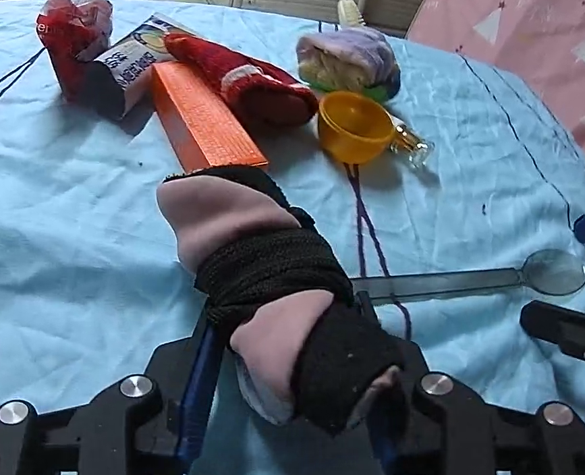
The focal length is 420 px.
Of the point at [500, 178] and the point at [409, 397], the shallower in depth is the point at [409, 397].
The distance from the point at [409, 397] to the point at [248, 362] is 0.037 m.
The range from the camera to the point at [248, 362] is 0.093 m.
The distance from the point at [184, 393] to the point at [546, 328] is 0.146 m.
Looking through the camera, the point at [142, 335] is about 0.129 m away.
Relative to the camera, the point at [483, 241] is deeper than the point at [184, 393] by 0.124 m.
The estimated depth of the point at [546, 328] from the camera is 0.148 m.
